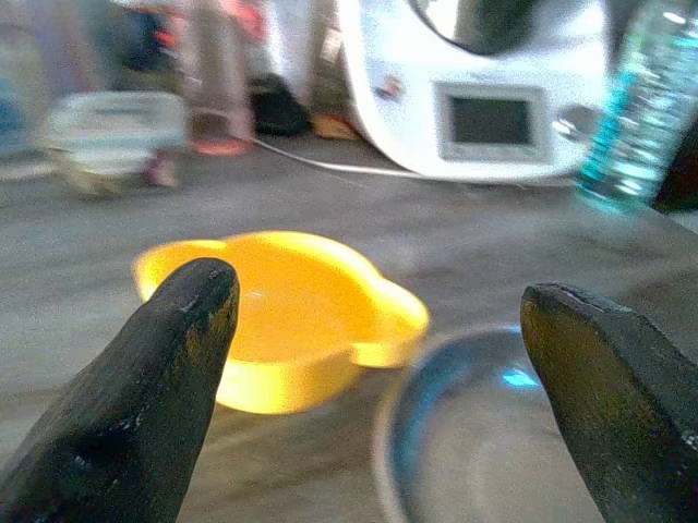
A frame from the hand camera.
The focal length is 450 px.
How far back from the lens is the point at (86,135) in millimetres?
367
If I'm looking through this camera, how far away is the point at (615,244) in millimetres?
396
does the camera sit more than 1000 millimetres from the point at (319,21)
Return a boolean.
false
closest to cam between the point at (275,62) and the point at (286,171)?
point at (286,171)
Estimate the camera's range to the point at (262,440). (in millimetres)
205
